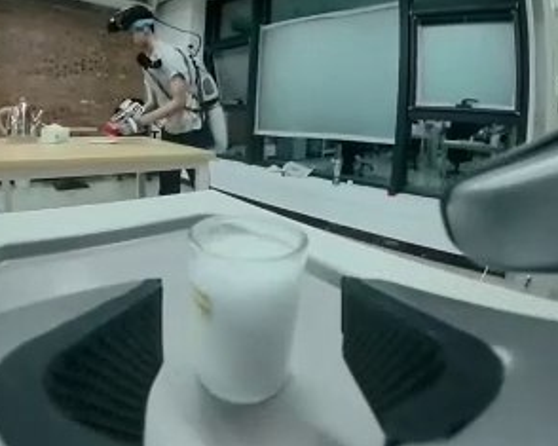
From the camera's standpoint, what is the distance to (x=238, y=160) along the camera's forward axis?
9.747 ft

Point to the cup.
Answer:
(247,304)

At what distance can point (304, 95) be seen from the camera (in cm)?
226.5

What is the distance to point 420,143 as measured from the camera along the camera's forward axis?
6.074 feet

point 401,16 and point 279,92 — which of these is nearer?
point 401,16

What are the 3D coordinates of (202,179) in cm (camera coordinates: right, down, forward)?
(-30.4, -16.6, 110.0)

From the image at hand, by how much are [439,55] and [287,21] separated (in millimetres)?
1344

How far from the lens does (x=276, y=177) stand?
7.861 ft

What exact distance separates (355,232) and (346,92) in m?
1.08

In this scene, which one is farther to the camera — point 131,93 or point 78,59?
point 131,93

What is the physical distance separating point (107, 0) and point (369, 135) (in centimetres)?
317.0

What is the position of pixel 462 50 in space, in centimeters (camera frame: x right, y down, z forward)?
(123.1, -105.3, 147.0)

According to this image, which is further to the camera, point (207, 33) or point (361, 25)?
point (207, 33)

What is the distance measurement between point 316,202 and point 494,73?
4.979 ft

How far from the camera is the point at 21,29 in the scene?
1854 millimetres

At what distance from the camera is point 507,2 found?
114.9 cm

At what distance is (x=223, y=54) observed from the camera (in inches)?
107.01

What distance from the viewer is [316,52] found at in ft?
6.81
